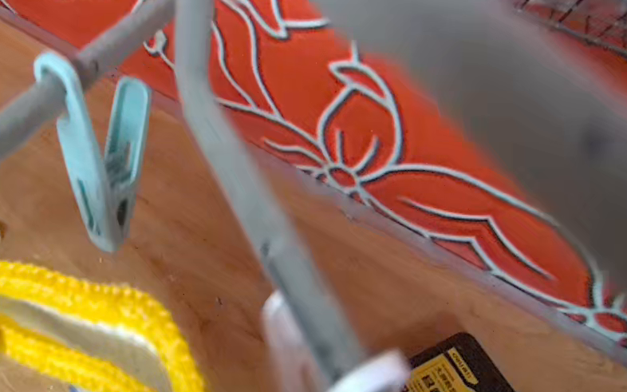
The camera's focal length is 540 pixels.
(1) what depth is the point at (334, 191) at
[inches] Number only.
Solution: 20.5
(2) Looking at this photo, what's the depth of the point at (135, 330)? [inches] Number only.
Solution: 3.7
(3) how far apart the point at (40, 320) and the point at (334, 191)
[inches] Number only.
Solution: 16.8
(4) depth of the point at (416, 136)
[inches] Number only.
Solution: 18.0
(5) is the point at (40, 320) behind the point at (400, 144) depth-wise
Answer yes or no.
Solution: No.
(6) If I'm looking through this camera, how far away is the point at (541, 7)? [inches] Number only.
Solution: 8.4
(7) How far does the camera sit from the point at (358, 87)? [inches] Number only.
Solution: 17.6
